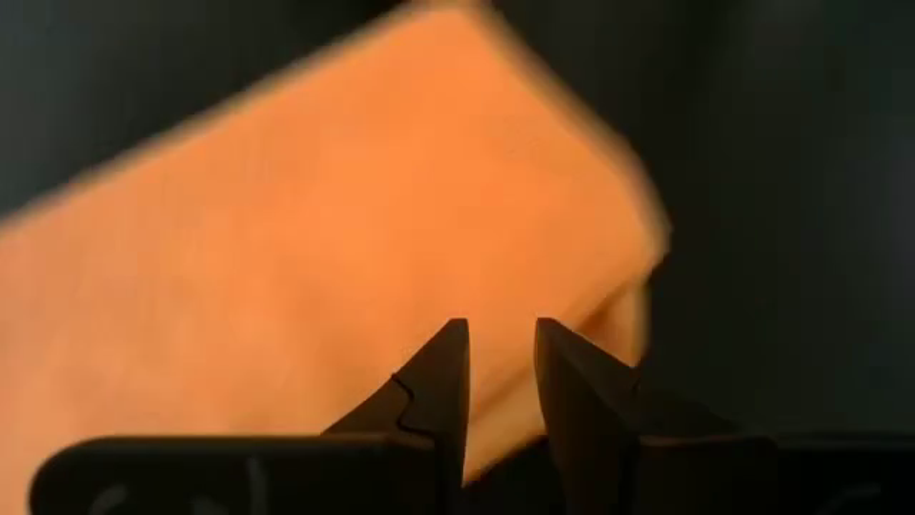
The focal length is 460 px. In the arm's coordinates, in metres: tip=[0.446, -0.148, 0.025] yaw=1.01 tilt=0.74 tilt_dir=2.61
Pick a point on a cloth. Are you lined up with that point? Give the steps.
Cloth: at (286, 258)
Going straight down, the gripper lands at: (498, 363)
Offset right in the picture ≈ -0.068 m
Offset up in the picture ≈ 0.034 m
Picture right, in the arm's axes = (cos(yaw), sin(yaw)) = (cos(1.01), sin(1.01)) = (0.532, 0.847)
Picture up, in the arm's axes = (-sin(yaw), cos(yaw)) = (-0.847, 0.532)
Move = offset right × picture right + offset up × picture up = -0.068 × (0.532, 0.847) + 0.034 × (-0.847, 0.532) = (-0.065, -0.040) m
New position = tip + move = (0.446, -0.148) + (-0.065, -0.040) = (0.381, -0.188) m
Distance to move = √((-0.065)² + (-0.040)²) = 0.076 m
Lined up (within 0.02 m)? 0.076 ≥ 0.02, so no
